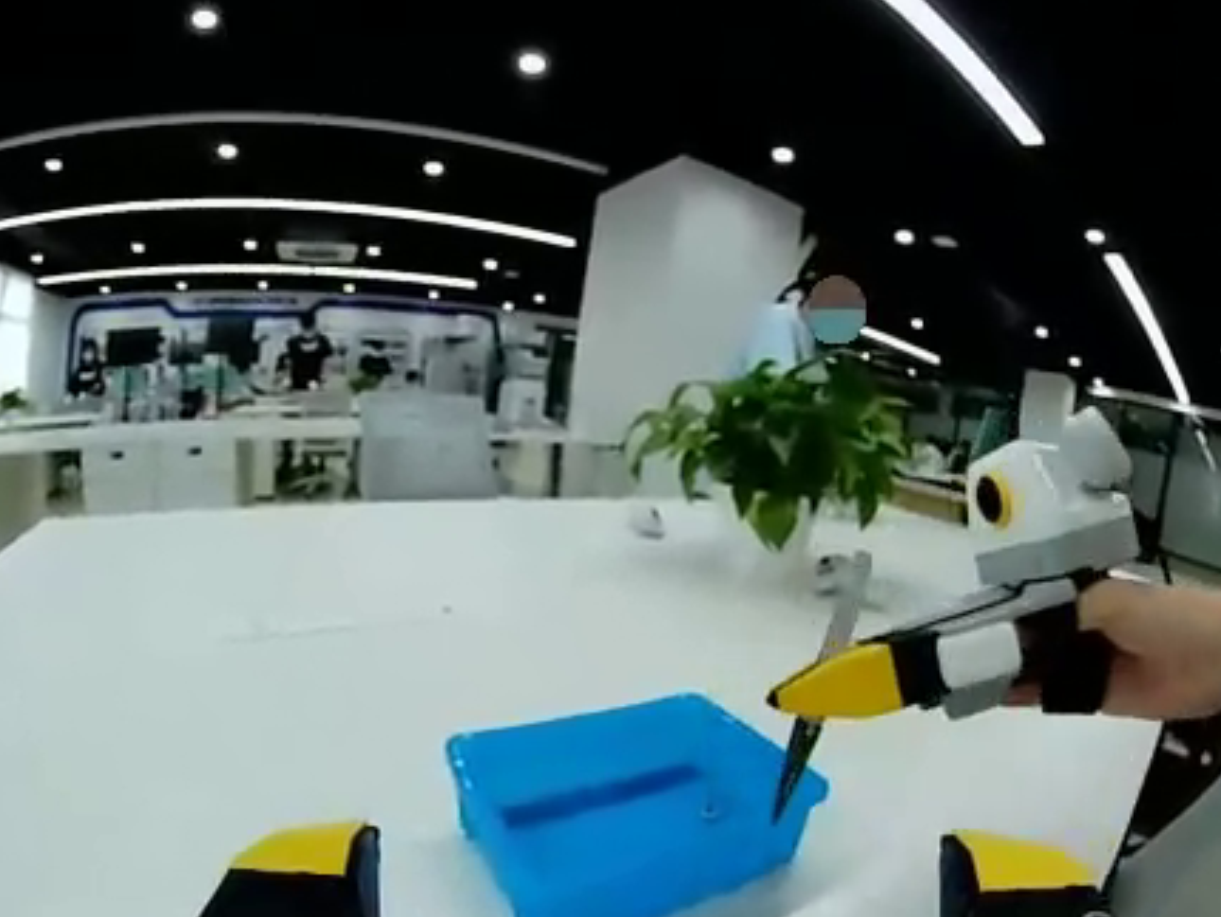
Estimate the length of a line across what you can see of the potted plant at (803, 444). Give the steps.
Real span ≈ 32.7 cm
Edges: (680, 481), (898, 416)
Apparent span = √((898 − 680)² + (481 − 416)²) = 227 px
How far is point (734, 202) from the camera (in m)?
3.011
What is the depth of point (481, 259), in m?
4.814
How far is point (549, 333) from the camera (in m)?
5.066
